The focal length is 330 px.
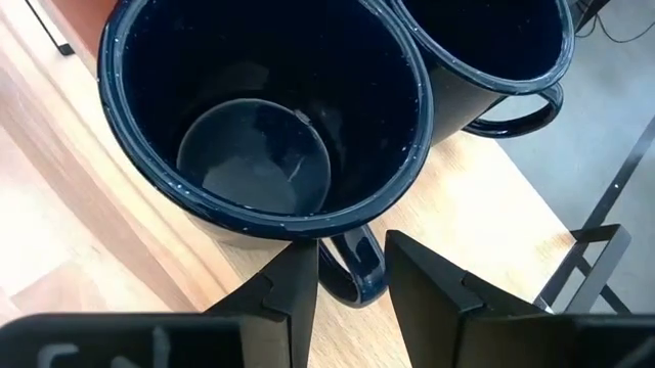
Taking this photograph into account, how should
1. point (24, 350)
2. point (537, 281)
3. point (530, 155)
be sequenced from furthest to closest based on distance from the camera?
1. point (530, 155)
2. point (537, 281)
3. point (24, 350)

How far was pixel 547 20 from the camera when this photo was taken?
6.75 inches

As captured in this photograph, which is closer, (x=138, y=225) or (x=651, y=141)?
(x=138, y=225)

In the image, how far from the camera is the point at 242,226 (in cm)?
8.3

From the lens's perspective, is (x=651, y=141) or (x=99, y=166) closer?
(x=99, y=166)

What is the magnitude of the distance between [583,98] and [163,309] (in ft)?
7.751

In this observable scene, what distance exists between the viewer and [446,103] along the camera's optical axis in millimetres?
156

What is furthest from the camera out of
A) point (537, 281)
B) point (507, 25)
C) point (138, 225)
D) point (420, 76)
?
point (138, 225)

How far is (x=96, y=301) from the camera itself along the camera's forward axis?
0.865ft

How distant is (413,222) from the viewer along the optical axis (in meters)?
0.205

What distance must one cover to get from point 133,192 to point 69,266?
7.5cm

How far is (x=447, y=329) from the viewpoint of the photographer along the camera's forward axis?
0.067m

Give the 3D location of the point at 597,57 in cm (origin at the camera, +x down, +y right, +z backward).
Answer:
(-78.9, 166.7, -202.2)

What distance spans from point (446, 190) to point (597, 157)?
2114mm

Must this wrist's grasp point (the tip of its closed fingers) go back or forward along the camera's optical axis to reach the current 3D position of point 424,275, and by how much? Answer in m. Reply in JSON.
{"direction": "back", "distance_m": 0.033}

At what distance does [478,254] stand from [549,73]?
0.371 ft

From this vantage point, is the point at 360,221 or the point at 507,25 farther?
the point at 507,25

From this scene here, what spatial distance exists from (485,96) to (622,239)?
14.7 centimetres

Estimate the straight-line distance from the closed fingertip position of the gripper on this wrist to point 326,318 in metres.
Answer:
0.081

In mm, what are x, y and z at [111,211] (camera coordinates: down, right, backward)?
(21, -185, -285)

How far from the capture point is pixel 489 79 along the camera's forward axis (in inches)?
5.43

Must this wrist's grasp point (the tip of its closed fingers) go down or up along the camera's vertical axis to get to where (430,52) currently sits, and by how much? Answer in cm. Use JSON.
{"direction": "up", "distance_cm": 7.2}

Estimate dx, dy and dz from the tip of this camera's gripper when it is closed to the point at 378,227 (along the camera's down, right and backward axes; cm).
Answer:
(0.6, 2.0, -8.7)

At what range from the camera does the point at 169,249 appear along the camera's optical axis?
29.0cm

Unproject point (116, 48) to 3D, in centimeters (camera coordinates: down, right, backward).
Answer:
(-3.8, -5.7, -9.0)

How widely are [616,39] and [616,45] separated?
4.4 centimetres

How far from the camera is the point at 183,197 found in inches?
3.15
